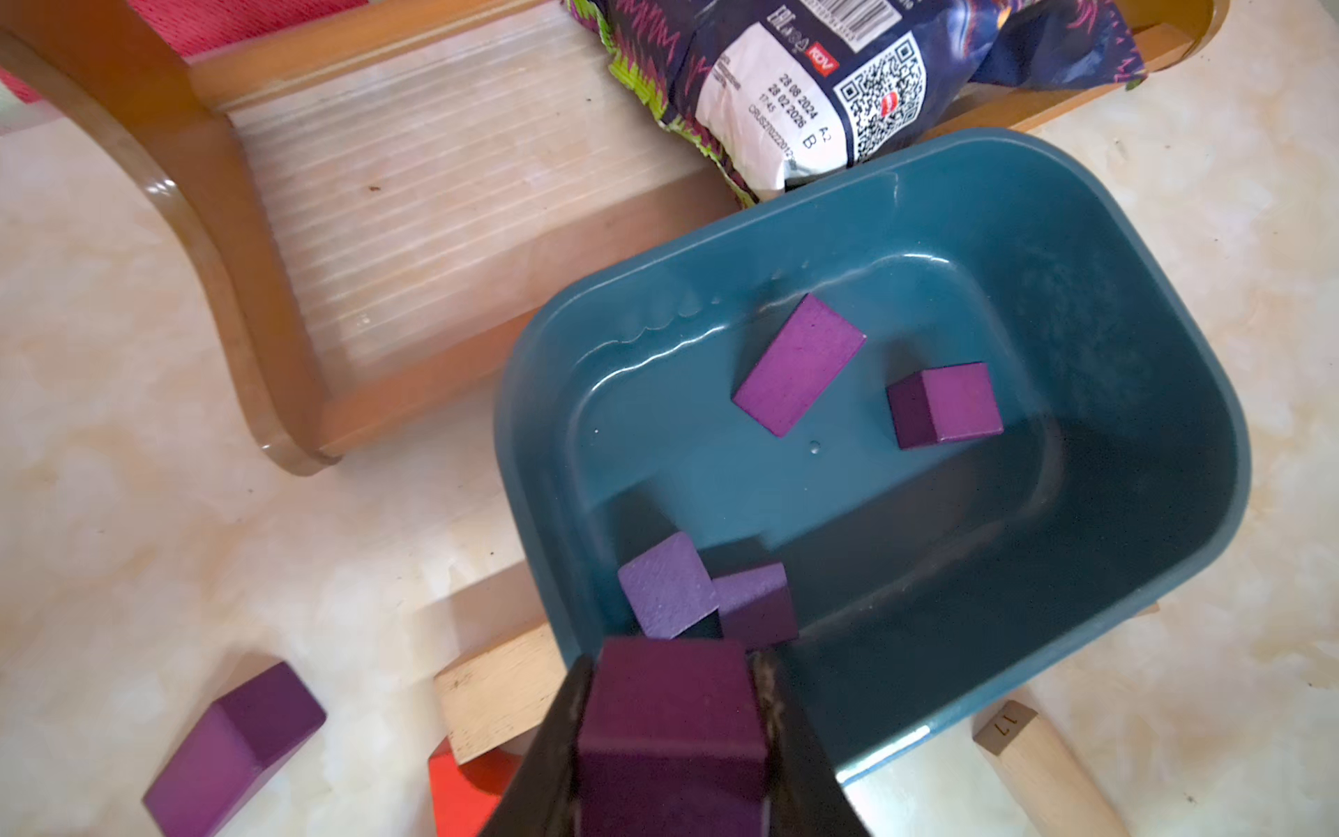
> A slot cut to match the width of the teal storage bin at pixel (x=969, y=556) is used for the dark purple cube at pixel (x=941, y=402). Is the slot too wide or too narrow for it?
too wide
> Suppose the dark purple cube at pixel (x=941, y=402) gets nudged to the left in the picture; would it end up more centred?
yes
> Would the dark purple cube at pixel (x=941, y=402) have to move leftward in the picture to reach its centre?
yes
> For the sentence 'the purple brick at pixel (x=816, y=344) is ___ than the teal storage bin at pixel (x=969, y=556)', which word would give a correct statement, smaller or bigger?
smaller
